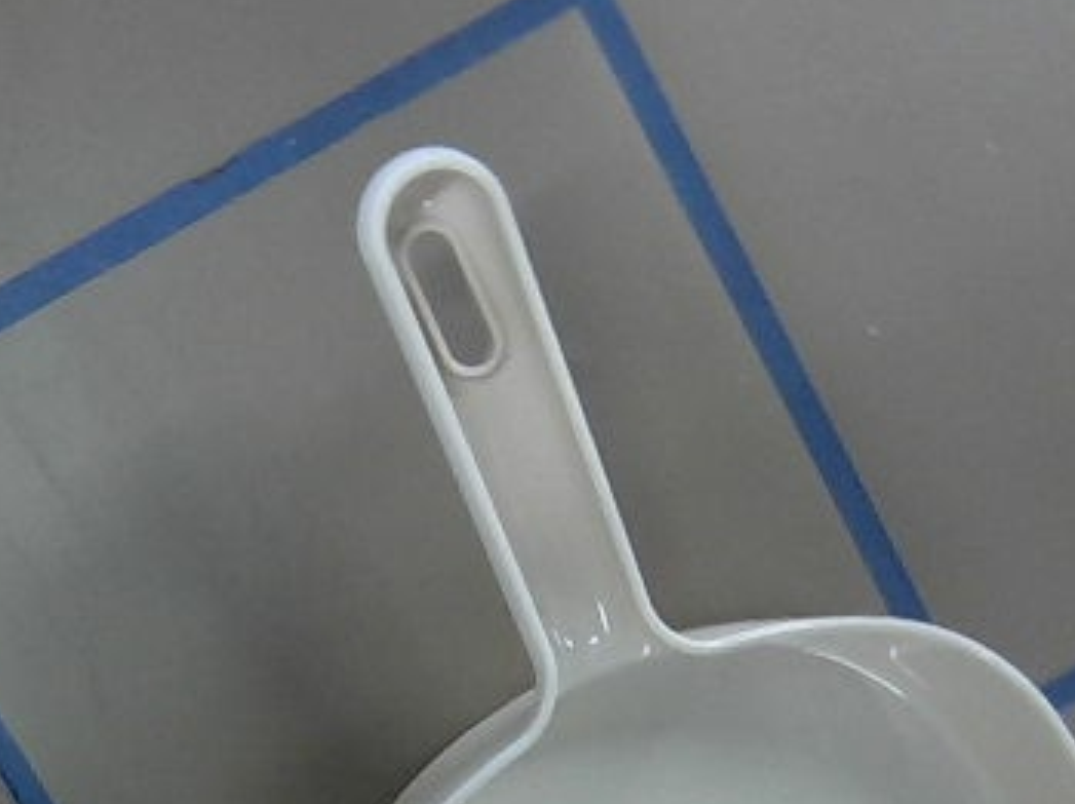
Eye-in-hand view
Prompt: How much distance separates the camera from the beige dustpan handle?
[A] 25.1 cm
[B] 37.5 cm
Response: [B]

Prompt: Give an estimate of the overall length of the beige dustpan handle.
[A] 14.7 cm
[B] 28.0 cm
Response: [A]

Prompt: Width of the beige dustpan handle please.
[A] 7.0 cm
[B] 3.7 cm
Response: [B]

